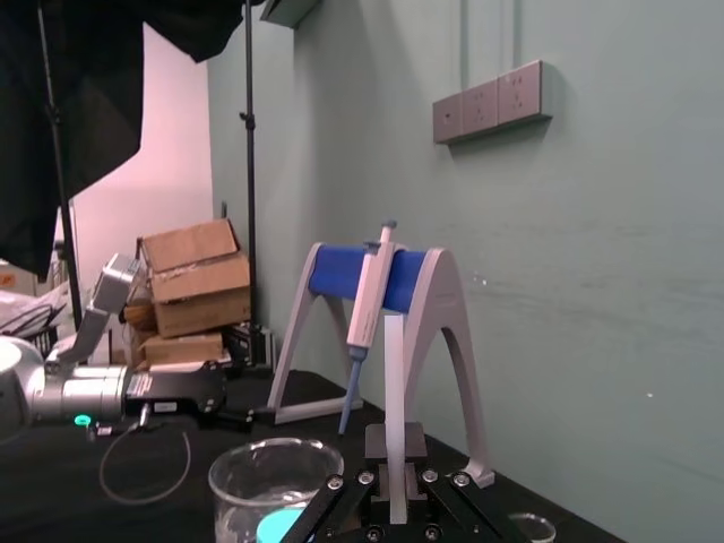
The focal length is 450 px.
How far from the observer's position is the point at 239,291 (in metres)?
1.90

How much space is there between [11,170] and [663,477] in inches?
58.24

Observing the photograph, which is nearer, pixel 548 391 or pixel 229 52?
pixel 548 391

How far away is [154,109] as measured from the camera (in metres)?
2.44

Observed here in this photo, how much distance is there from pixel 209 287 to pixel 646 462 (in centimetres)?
159.7

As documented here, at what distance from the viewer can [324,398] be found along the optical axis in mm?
793

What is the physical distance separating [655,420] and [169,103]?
105.06 inches

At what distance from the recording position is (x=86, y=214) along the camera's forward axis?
2.31 m

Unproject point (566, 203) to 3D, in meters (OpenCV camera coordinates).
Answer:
(0.329, -0.125, 0.730)

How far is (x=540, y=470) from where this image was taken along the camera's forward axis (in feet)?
2.63

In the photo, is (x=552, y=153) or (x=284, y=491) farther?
(x=552, y=153)

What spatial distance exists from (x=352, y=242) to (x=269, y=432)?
73.7 cm

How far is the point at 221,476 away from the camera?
0.32 m

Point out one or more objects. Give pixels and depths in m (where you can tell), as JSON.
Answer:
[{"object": "dark cloth", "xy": [67, 114], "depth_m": 1.151}, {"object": "thin black stand", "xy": [248, 170]}]

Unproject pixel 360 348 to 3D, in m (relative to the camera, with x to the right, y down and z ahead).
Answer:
(-0.007, 0.077, 0.492)

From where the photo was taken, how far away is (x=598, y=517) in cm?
71.3

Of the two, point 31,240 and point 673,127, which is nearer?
point 673,127

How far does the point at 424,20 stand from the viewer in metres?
0.99
